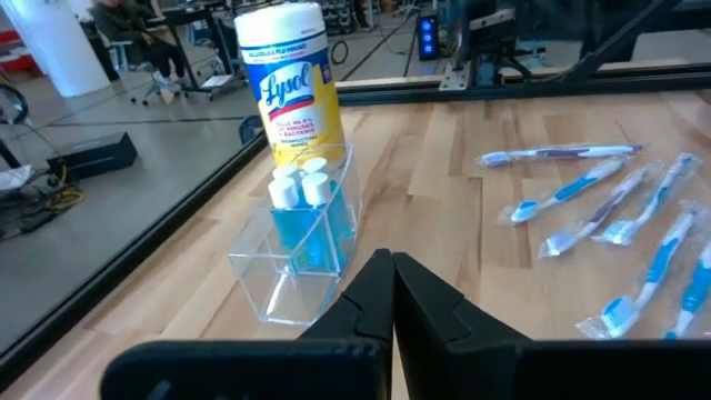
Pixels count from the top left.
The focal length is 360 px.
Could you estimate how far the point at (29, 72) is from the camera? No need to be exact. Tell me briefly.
17 feet or so.

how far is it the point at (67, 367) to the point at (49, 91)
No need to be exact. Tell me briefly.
Straight line: 22 feet.

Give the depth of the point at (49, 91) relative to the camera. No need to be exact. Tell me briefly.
Around 17 feet.

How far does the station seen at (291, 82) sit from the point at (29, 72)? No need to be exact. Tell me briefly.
Straight line: 22 feet.

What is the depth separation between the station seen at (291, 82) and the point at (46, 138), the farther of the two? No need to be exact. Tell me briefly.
Around 11 feet, I think.

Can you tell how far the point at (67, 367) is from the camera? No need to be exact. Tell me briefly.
Roughly 1 foot.

